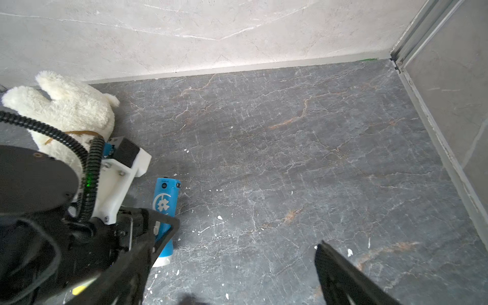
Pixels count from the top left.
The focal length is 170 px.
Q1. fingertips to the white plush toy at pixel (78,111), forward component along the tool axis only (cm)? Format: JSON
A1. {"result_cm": 26.3}

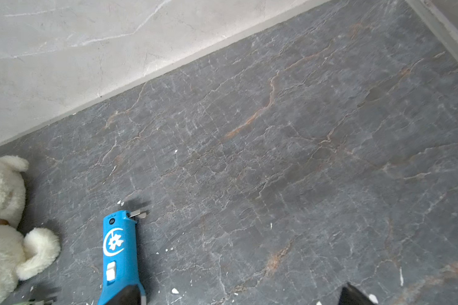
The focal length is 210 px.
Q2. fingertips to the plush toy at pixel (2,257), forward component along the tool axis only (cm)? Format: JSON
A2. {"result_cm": 12.8}

